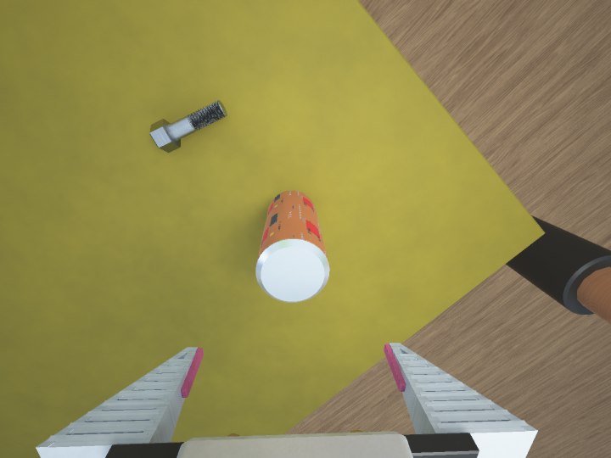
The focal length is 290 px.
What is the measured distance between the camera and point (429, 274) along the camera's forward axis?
36.7cm

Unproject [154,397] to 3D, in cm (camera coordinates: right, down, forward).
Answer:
(-5.4, 6.0, 10.3)

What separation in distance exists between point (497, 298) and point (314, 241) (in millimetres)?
1293

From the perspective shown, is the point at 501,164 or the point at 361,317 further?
the point at 501,164

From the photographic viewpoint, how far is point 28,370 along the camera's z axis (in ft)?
1.30

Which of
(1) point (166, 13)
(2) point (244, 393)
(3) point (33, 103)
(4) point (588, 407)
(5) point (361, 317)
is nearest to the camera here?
(1) point (166, 13)

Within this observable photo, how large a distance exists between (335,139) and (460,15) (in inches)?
32.21

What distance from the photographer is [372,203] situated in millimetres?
327

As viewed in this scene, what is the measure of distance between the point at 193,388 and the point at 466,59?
1.06m

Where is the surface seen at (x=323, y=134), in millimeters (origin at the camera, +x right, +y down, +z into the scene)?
(19, -97, 295)

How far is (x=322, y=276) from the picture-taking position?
20.5cm

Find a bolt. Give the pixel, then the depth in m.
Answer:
(185, 126), 0.268 m

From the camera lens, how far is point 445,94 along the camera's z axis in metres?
0.88

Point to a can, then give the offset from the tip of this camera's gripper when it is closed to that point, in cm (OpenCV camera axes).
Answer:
[292,250], offset (-0.4, -4.0, 6.3)

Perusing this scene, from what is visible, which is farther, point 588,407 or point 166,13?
point 588,407

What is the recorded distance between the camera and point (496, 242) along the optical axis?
35.4cm

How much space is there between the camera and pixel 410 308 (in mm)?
387

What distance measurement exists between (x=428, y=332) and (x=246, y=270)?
114.6 centimetres

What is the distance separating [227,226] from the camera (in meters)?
0.33
